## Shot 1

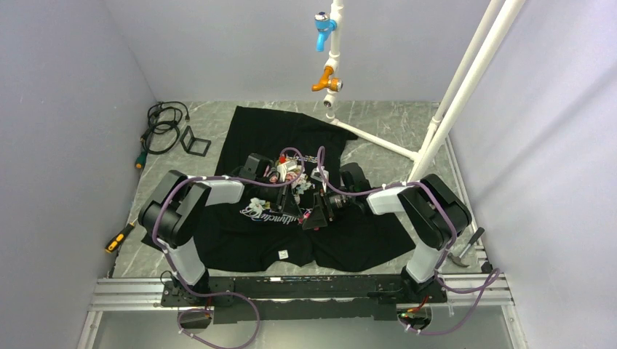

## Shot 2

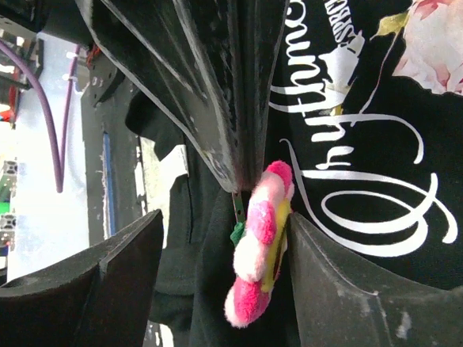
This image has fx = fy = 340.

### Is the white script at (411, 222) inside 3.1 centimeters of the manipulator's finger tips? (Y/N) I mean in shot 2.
N.

